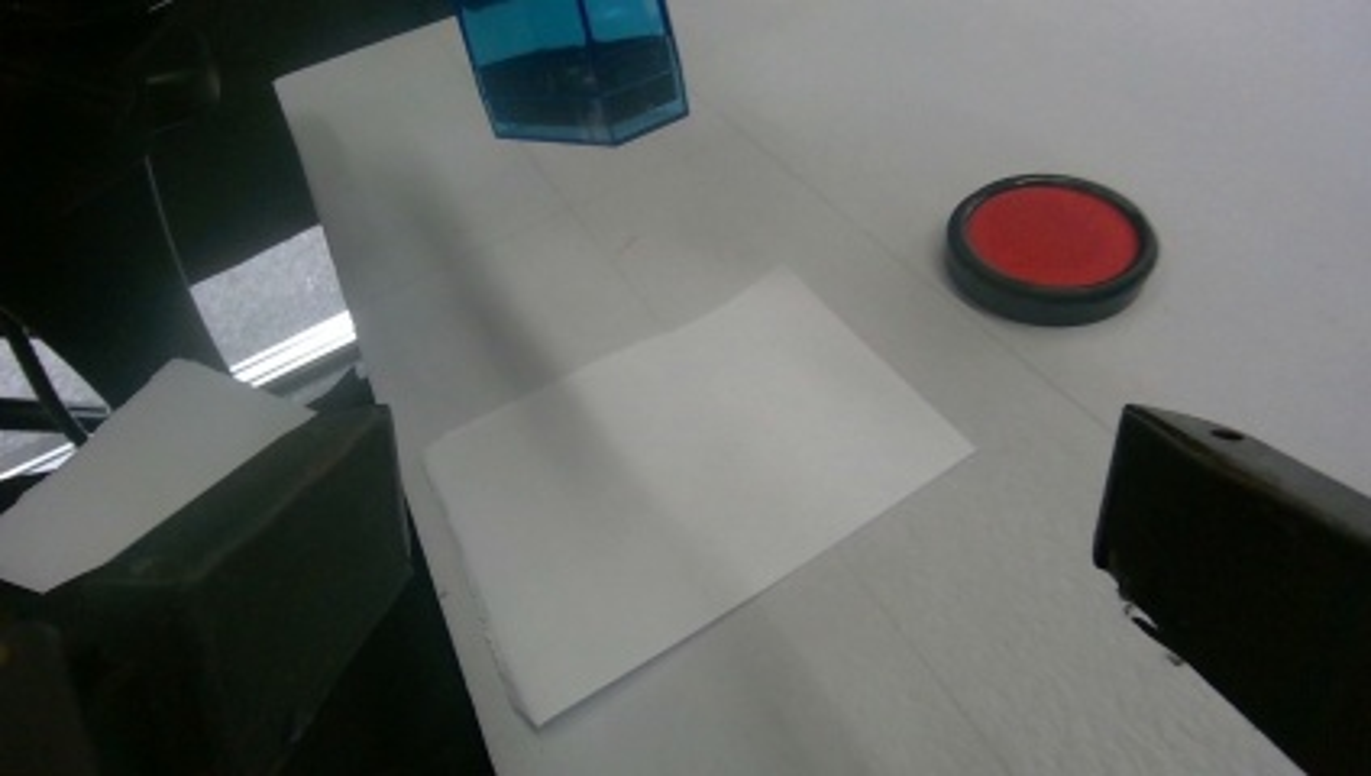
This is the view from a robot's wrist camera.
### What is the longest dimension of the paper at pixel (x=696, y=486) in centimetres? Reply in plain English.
I'd put the paper at pixel (x=696, y=486) at 15 cm.

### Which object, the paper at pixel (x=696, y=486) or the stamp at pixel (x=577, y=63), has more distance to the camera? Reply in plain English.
The paper, by depth.

